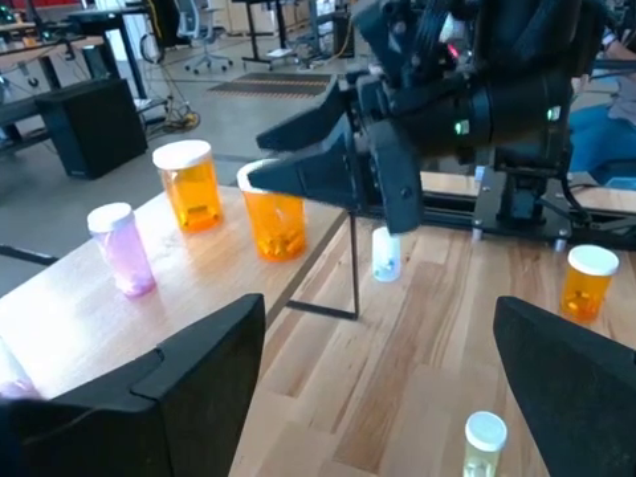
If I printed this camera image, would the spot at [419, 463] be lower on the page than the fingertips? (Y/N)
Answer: Y.
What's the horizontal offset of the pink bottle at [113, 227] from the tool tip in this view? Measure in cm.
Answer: 16.1 centimeters to the left.
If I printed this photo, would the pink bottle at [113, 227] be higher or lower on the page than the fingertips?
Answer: Higher.
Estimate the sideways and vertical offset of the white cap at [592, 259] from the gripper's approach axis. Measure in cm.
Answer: 23.6 centimeters to the right and 10.9 centimeters down.
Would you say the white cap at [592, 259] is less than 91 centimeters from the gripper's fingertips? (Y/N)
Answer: Y.
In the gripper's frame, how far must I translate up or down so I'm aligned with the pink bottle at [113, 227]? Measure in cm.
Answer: 2.8 centimeters down.
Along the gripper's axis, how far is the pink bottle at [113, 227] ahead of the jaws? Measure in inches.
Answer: About 6.3 inches.
